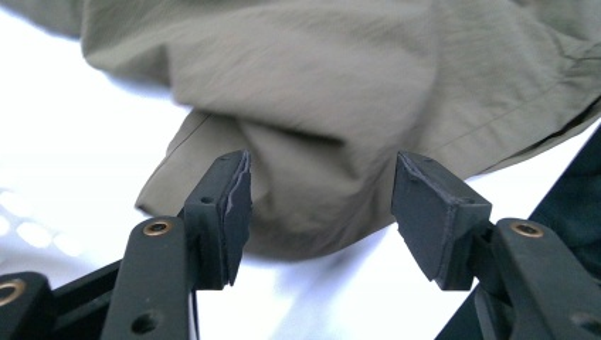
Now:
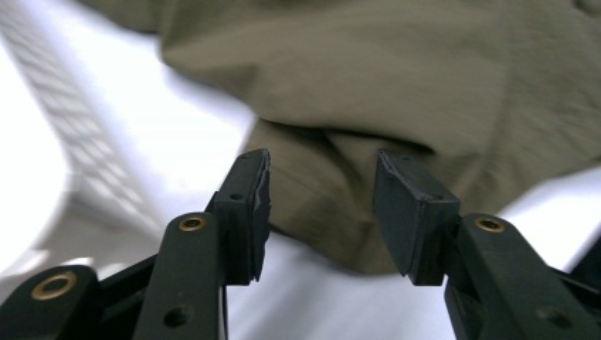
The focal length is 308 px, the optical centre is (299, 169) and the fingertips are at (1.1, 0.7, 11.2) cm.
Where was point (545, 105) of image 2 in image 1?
[476, 96]
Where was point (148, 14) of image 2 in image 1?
[69, 17]
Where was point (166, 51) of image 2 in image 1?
[90, 54]
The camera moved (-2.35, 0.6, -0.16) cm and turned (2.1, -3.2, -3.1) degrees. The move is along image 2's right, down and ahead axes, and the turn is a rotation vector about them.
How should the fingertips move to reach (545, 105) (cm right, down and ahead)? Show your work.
In image 1: (476, 96)
Lens distortion: small
With the camera's turn undone = (476, 96) rotated by (-2.1, 3.2, 3.1) degrees = (502, 116)
Parallax in x = 502 − 545 = -43 px
Pixels from centre = 502 − 299 = 203 px
Depth = (focal length × move right − pixels from centre × move ahead) ÷ parallax = (308 × (-2.35) − 203 × (-0.16)) ÷ (-43) = (-723.8 − (-32.48)) ÷ (-43) = -691.32 ÷ (-43) = 16.1 cm
Right of the camera ≈ 13.0 cm
Down from the camera ≈ -3.4 cm
From the fingertips = (right, down, depth) − fingertips = (13.0, -3.4, 16.1) − (1.1, 0.7, 11.2) = (11.9, -4.1, 4.9) cm
Is that point where the fingertips would close? no
